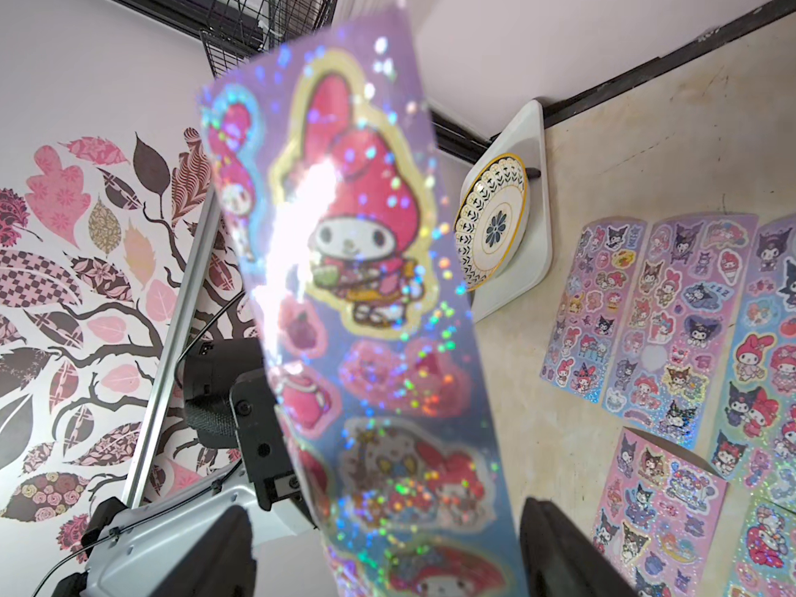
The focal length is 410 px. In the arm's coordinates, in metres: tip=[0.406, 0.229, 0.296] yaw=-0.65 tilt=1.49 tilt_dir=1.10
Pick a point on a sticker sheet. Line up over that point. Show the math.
Sticker sheet: at (686, 293)
Where the gripper would land: (390, 525)
Error right in the image ≈ 0.005 m
Error up in the image ≈ 0.218 m
Image right, in the arm's axes = (cos(yaw), sin(yaw)) = (cos(-0.65), sin(-0.65)) = (0.796, -0.605)
Image up, in the arm's axes = (-sin(yaw), cos(yaw)) = (0.605, 0.796)
Move = error right * image right + error up * image up = 0.005 * (0.796, -0.605) + 0.218 * (0.605, 0.796) = (0.136, 0.171) m
Target = tip + move = (0.406, 0.229) + (0.136, 0.171) = (0.542, 0.400) m
Length of the move = sqrt(0.136^2 + 0.171^2) = 0.218 m
Lined up already (within 0.02 m)? 0.218 >= 0.02, so no
